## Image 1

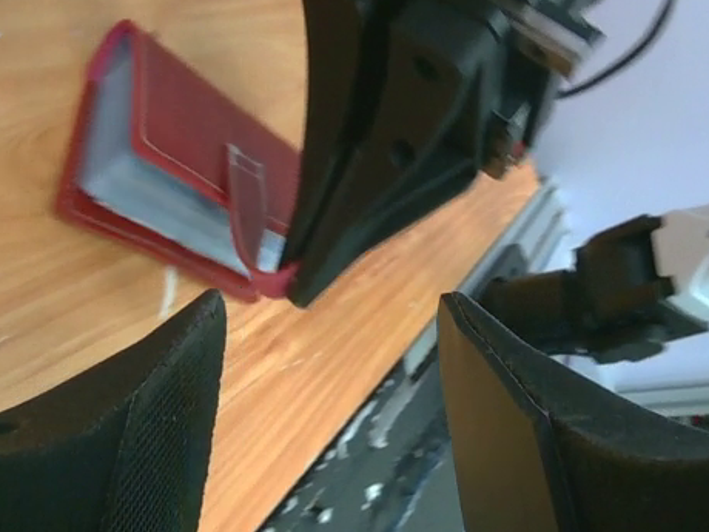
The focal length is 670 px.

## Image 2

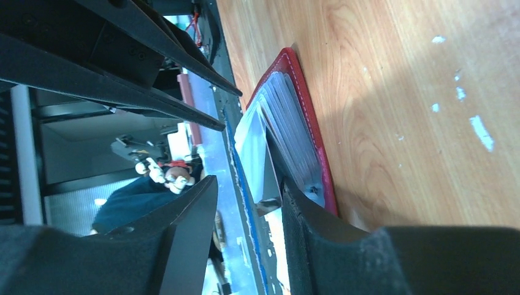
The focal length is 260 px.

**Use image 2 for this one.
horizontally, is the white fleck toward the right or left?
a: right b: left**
a

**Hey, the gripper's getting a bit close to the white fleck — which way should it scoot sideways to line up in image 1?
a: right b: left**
b

